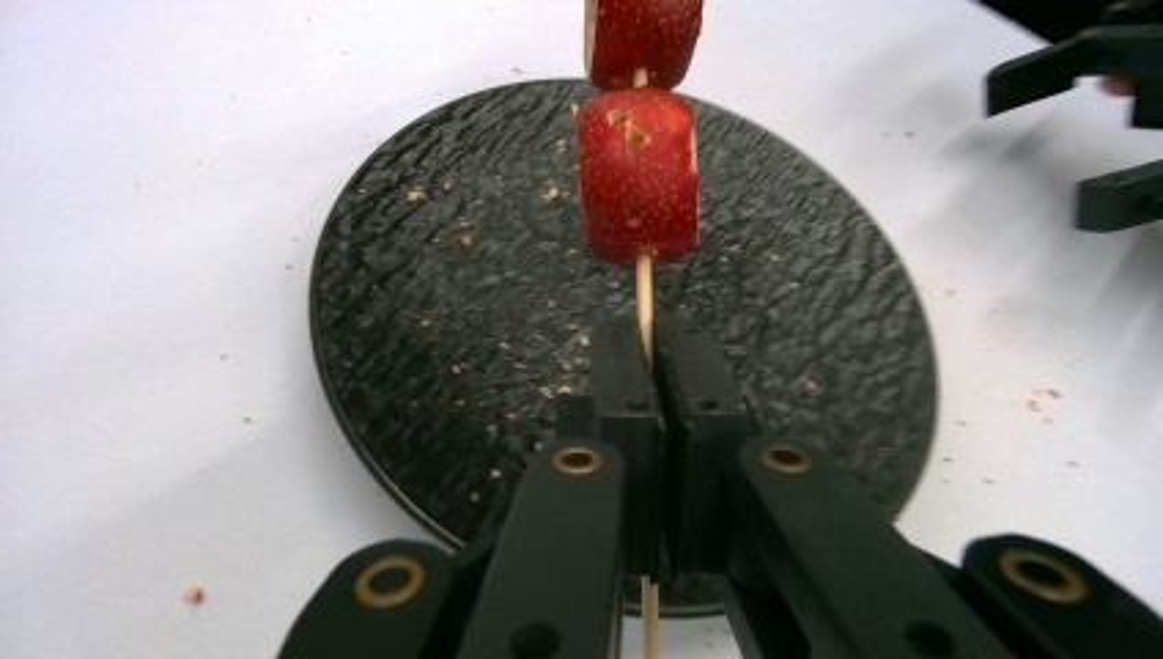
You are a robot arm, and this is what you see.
**How long is the red fruit at pixel column 634, row 122 in reality (cm)? Return JSON.**
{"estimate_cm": 2.7}

**Width of the red fruit at pixel column 634, row 122 please. [cm] Return JSON.**
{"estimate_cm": 1.8}

